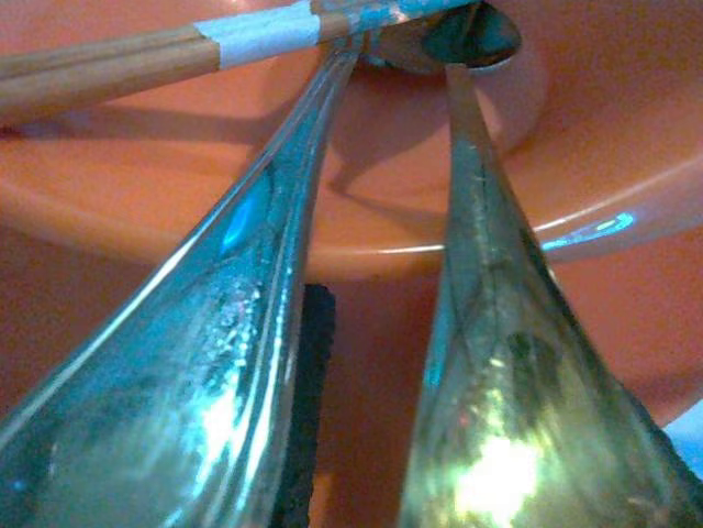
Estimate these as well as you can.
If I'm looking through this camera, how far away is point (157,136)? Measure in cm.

11.2 centimetres.

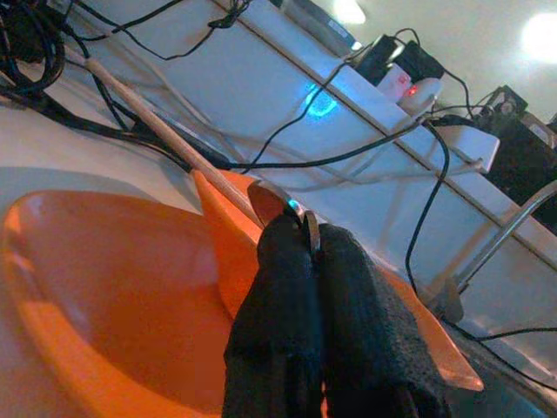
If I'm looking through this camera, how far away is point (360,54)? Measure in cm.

56.5 centimetres.

